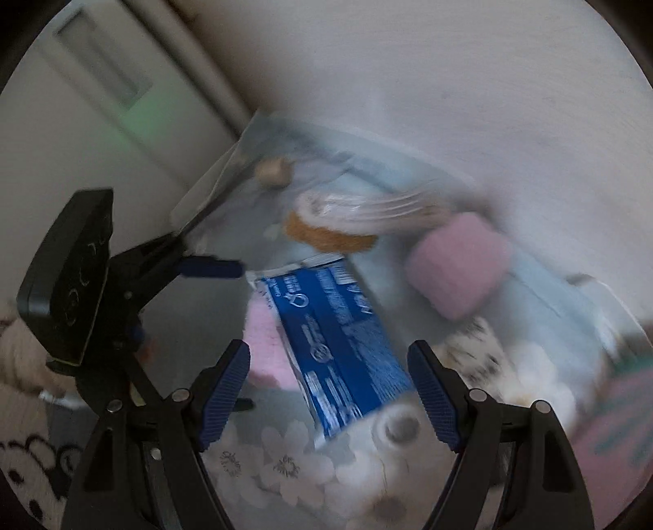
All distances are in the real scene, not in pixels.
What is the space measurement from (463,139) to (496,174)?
0.099 ft

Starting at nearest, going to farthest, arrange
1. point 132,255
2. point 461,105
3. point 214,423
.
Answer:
point 214,423 < point 461,105 < point 132,255

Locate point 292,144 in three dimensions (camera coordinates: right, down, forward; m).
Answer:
(-0.040, -0.153, 0.263)

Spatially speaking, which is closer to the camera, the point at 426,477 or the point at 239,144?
the point at 426,477

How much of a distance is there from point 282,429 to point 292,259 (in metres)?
0.14

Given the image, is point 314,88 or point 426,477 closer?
point 426,477

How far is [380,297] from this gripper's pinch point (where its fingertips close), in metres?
0.06

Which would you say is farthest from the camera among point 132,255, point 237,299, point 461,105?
point 237,299

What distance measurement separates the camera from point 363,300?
0.15 metres

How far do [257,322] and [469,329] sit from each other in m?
0.13

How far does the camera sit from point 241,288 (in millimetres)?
215

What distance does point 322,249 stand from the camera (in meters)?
0.17

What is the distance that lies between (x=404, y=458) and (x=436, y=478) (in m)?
0.03

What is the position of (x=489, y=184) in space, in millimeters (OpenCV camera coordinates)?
(107, -61, 132)

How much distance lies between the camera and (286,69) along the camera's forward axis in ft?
0.55

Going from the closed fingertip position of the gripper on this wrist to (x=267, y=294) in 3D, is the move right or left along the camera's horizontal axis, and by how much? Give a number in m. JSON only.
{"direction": "left", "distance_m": 0.036}

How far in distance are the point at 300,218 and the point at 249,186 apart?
0.13 metres

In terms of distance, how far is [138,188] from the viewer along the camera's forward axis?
0.688 feet

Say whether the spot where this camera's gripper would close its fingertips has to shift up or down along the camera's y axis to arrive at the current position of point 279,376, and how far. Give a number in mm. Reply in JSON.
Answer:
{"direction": "down", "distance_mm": 24}

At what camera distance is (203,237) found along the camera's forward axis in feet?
0.83

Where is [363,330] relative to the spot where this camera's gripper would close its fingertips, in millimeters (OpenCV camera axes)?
(20, -5, 13)

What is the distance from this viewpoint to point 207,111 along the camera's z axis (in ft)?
0.77

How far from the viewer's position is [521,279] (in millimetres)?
139

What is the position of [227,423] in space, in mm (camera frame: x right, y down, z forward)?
(-80, 120, 169)

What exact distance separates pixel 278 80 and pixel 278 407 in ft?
0.94

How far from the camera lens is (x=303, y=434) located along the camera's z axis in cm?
15.1
